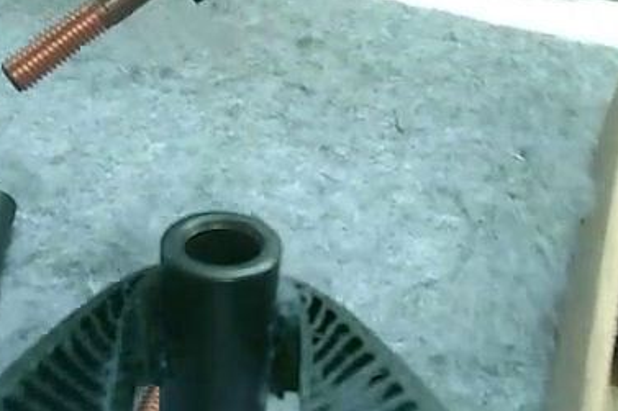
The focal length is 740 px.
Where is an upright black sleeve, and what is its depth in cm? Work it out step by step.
Position in the image: (217, 325)
Edges: (159, 325), (272, 335)
Size in pixels = √((272 - 159)² + (335 - 325)²) = 113 px
Actual size ≈ 1.8 cm
Depth = focal length × actual size / size in pixels = 740 × 1.8 / 113 = 11.8 cm
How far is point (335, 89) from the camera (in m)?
0.302
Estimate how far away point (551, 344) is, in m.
0.217
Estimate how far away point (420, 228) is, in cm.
24.9
